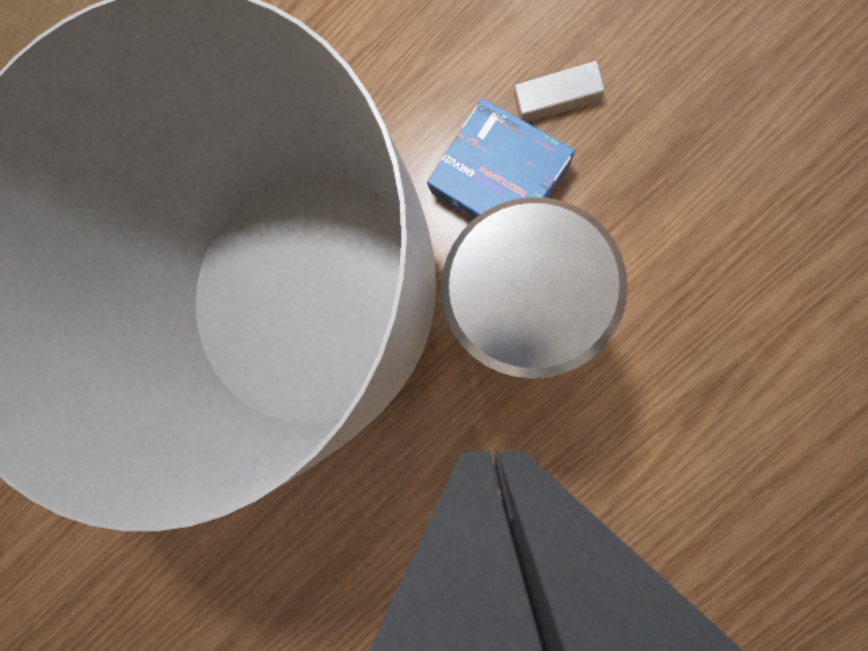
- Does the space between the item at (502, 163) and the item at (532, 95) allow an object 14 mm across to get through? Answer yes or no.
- No
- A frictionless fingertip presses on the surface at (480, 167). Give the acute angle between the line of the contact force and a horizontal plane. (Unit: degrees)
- Approximately 90°
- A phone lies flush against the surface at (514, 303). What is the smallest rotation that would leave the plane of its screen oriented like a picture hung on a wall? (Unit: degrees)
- Approximately 90°
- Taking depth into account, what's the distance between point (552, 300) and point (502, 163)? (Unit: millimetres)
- Approximately 131 mm
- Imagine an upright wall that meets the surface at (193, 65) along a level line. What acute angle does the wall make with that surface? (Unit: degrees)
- Approximately 2°
